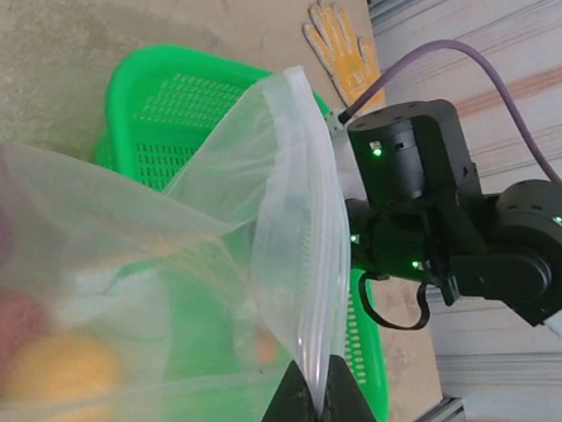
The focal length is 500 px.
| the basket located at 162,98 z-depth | 0.427 m. |
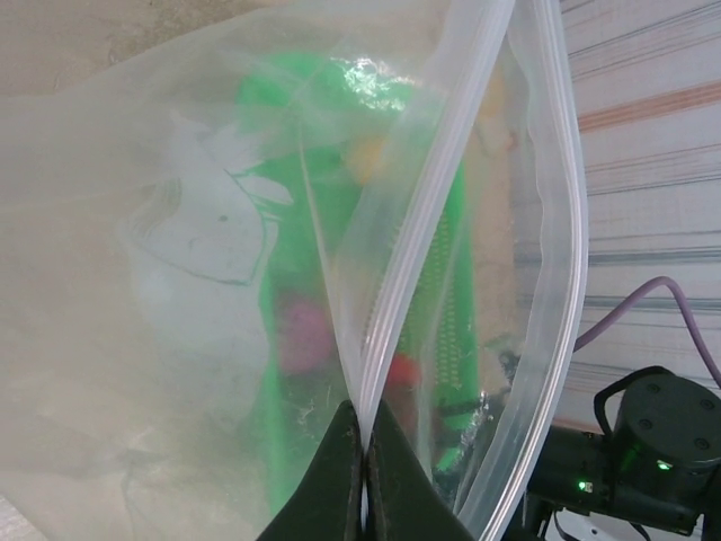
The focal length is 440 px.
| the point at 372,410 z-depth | 0.087 m. |
